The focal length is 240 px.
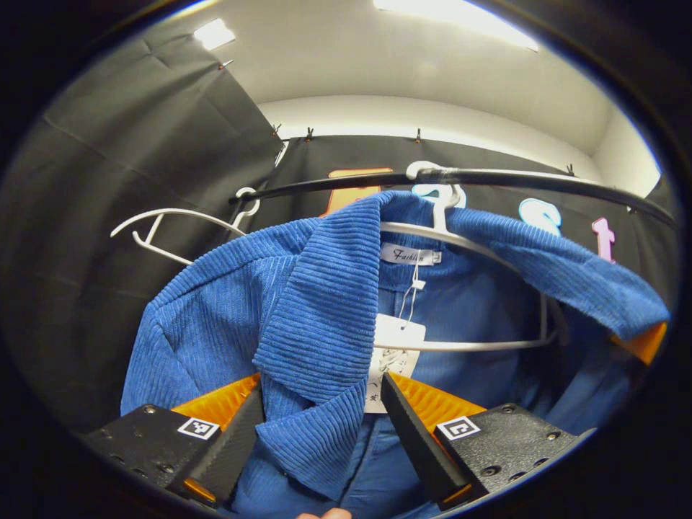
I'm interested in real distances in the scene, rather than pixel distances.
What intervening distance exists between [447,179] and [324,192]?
2.269 feet

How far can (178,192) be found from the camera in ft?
1.770

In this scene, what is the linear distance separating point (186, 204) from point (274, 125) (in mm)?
684

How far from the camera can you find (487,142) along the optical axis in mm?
984

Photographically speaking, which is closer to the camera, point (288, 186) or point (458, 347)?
point (458, 347)

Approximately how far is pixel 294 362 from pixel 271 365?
13mm

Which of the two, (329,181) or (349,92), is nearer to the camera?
(329,181)

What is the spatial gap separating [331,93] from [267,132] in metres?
1.365

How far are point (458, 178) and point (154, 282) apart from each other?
75.5 cm

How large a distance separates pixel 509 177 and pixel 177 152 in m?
0.793

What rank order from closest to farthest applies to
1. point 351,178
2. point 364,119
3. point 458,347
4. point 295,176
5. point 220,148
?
point 458,347 < point 351,178 < point 220,148 < point 295,176 < point 364,119

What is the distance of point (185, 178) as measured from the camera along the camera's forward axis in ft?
1.809

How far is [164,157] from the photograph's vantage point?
45.2 cm

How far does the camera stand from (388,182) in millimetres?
233

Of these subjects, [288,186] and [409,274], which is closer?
[409,274]

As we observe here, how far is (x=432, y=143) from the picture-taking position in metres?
0.826

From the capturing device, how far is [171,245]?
1.797 feet

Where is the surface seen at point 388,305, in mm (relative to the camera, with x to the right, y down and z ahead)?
(35, 43, 186)

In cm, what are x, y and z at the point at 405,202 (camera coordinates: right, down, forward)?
(4.9, -5.3, 18.0)

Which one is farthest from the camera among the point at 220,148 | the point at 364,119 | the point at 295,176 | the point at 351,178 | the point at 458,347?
the point at 364,119

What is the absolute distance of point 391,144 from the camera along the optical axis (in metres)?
0.859

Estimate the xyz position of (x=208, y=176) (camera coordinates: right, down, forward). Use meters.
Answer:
(-0.465, -0.326, 0.640)

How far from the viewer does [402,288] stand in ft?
0.615
